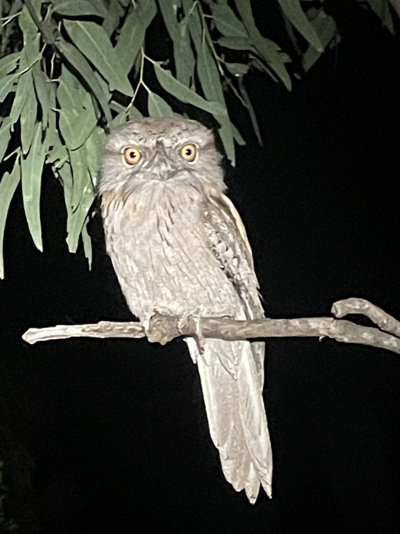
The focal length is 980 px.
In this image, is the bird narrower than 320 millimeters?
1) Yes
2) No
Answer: 1)
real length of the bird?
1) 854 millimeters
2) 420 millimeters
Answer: 2)
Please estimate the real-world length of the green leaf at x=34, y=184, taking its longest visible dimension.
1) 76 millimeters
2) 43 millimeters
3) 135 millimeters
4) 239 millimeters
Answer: 3)
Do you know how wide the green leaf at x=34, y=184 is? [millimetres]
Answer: 20 millimeters
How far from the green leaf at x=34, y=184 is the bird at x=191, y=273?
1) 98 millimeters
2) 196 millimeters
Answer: 2)
